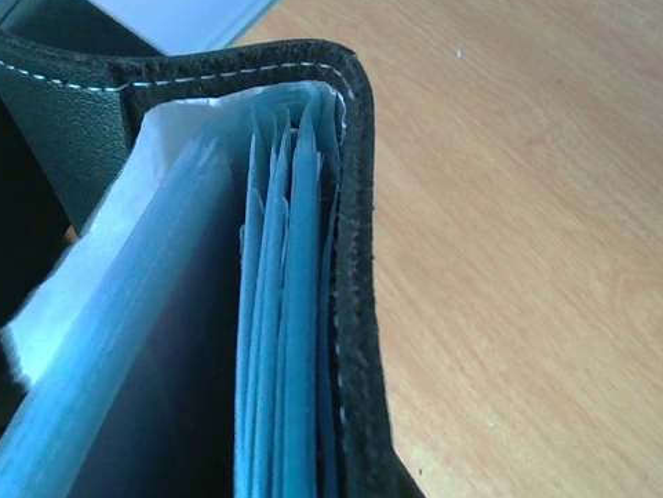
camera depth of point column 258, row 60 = 99 millimetres.
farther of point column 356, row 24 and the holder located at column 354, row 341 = Point column 356, row 24.
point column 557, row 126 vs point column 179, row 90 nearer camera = Point column 179, row 90.
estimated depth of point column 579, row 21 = 460 millimetres.
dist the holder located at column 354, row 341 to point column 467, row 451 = 378 millimetres.
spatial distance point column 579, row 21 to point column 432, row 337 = 291 millimetres.
